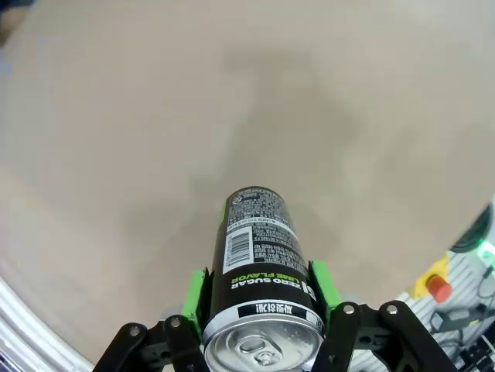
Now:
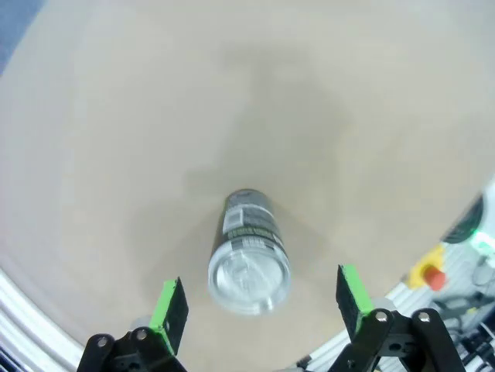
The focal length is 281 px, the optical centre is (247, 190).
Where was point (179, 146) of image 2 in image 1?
[177, 137]
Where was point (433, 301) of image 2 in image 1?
[436, 311]
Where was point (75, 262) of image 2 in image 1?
[65, 255]
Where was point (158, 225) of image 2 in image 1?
[152, 220]
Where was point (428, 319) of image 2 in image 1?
on the gripper
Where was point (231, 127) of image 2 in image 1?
[233, 119]
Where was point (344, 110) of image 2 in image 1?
[354, 106]
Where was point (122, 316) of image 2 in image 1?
[112, 314]
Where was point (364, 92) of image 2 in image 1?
[376, 88]
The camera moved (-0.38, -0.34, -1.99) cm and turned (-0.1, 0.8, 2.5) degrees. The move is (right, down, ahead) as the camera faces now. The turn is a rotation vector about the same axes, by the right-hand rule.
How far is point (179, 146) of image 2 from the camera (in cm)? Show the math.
In image 1: (177, 137)
Lens distortion: small
Without the rotation = (177, 137) rotated by (0.1, -0.8, -2.5) degrees = (171, 140)
Shift in x = 171 - 179 = -8 px, too small to triangulate
Depth by eye ≈ 27.9 cm
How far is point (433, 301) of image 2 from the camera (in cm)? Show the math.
In image 1: (436, 311)
Lens distortion: too large to triangulate
Depth by eye ≈ 51.0 cm
